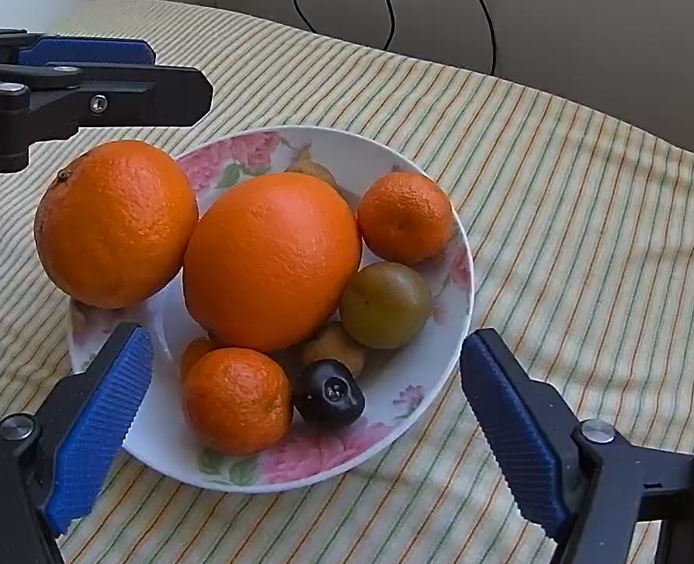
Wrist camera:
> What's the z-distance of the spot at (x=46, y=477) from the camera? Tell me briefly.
The depth is 0.064 m.
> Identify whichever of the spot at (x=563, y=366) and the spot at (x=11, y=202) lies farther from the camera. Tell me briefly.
The spot at (x=11, y=202) is deeper.
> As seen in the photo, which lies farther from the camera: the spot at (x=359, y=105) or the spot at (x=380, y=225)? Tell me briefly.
It's the spot at (x=359, y=105).
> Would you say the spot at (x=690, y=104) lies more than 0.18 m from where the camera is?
Yep
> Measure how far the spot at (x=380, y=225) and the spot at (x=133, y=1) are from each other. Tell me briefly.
Best guess: 0.428 m.
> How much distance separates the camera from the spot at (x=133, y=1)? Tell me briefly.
Somewhere near 0.409 m.
